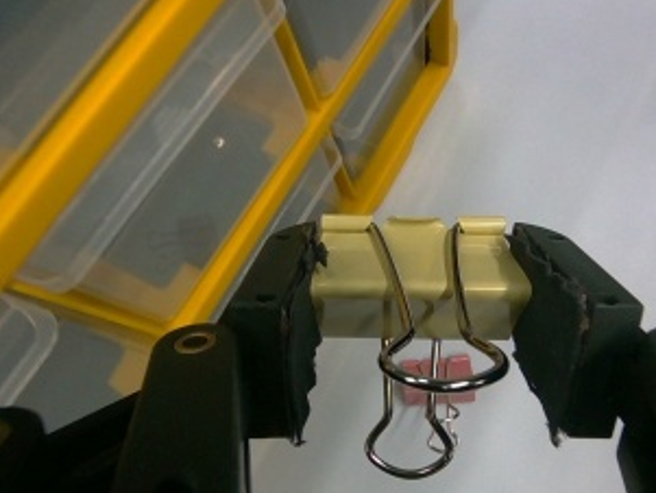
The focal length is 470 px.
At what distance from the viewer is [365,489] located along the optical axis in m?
0.275

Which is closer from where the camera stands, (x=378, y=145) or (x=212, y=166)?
(x=212, y=166)

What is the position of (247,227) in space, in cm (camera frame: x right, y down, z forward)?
(-3.5, -0.8, 21.5)

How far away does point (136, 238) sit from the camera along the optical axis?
0.166m

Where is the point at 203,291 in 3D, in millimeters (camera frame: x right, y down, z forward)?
(-53, 19, 209)

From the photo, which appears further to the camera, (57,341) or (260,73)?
(260,73)

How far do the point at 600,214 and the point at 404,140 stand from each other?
0.459ft

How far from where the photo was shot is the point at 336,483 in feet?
0.918

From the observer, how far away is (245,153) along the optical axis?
0.196m

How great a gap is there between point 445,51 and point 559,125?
0.097 meters

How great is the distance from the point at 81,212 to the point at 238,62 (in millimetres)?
65

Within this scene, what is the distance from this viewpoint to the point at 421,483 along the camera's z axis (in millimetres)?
269

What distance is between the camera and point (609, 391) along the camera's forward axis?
0.071 meters

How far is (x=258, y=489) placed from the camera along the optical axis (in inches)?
11.35

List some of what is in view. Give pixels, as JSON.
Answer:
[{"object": "pale yellow binder clip", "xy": [415, 284]}]

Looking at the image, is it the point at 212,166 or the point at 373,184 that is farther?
the point at 373,184

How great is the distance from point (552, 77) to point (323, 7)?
0.740ft

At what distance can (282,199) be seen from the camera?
22.6 cm
